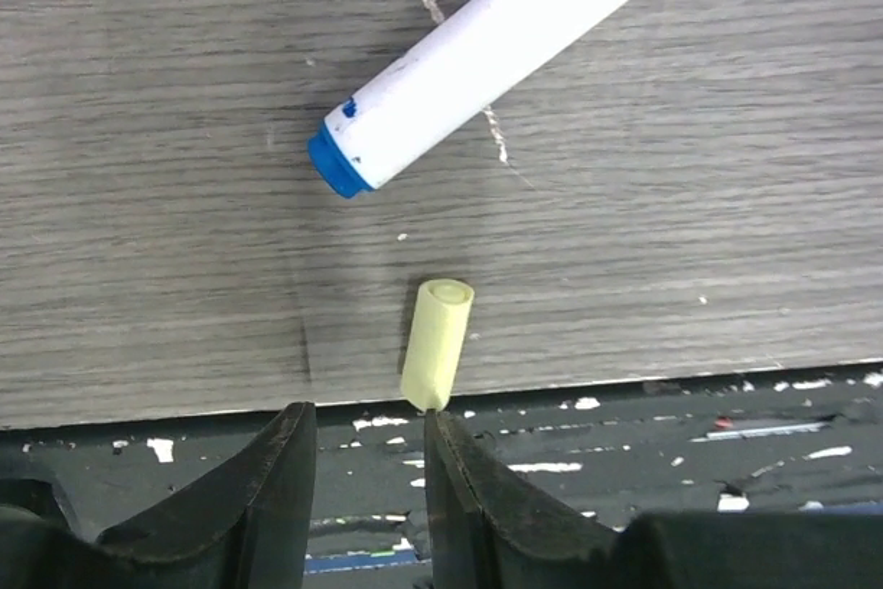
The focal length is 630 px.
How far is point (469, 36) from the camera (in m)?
0.098
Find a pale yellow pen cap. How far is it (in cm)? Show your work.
Location: (445, 295)
Endpoints: (408, 338), (460, 350)
Size in the image = √((460 - 408)² + (350 - 338)²) = 53 px
Physical size ≈ 1.2 cm
Distance from the camera = focal length · physical size / size in the image = 630 · 1.2 / 53 = 14.3 cm
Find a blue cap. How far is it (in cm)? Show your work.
Location: (338, 173)
Endpoints: (313, 136), (355, 194)
Size in the image = √((355 - 313)² + (194 - 136)²) = 72 px
Physical size ≈ 1.2 cm
Distance from the camera = focal length · physical size / size in the image = 630 · 1.2 / 72 = 10.5 cm
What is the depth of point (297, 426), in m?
0.127
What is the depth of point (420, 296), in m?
0.139
